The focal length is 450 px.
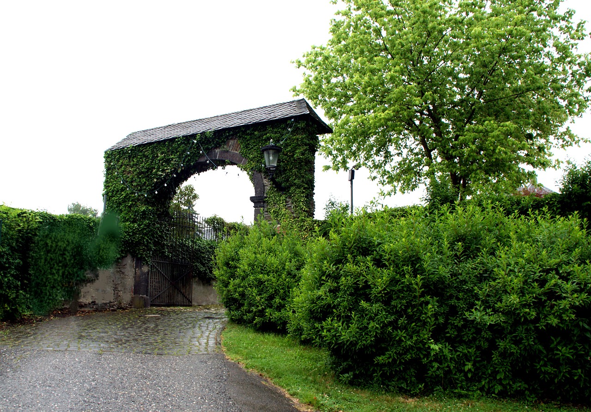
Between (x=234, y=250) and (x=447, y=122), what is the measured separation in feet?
33.9

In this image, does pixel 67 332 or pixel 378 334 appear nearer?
pixel 378 334

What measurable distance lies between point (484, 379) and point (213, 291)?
42.1 ft

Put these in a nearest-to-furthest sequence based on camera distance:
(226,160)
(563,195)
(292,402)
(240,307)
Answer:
1. (292,402)
2. (563,195)
3. (240,307)
4. (226,160)

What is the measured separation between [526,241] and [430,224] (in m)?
1.11

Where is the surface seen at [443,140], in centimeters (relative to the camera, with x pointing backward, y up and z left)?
(-1593, 232, -527)

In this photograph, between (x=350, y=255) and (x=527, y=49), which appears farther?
(x=527, y=49)

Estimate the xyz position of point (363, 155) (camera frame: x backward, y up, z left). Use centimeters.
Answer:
(-1895, 211, -287)

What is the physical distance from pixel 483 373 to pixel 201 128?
1103 centimetres

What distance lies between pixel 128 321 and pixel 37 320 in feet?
6.44

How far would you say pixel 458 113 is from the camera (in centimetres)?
1598

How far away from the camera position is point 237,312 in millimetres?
9375

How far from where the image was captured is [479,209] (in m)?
5.53

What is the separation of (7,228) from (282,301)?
20.0 ft

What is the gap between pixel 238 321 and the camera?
9.62 meters

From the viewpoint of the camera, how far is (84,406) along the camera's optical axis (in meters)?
4.28

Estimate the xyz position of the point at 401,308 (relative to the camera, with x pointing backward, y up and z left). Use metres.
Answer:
(-4.84, -1.11, -1.14)

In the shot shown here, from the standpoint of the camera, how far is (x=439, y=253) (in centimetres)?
512

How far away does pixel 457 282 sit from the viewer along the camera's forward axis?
491 cm

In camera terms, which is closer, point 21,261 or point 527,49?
point 21,261

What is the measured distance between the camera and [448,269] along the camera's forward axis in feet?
16.1

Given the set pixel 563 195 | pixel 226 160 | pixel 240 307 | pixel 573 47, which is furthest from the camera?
pixel 573 47

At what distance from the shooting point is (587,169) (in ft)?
24.8
